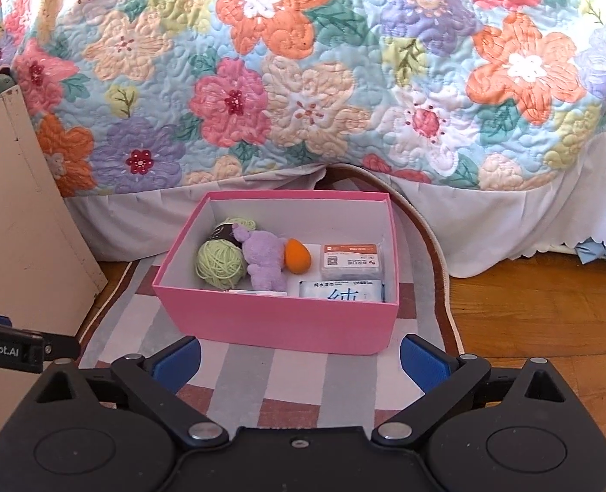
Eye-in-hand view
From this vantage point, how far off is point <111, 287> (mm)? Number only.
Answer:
504
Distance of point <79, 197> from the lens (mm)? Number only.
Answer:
471
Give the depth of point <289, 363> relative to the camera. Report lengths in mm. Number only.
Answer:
383
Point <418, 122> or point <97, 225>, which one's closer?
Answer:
point <418, 122>
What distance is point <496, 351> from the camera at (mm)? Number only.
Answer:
371
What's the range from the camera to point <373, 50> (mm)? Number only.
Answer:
347
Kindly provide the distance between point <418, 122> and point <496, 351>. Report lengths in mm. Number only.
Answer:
332
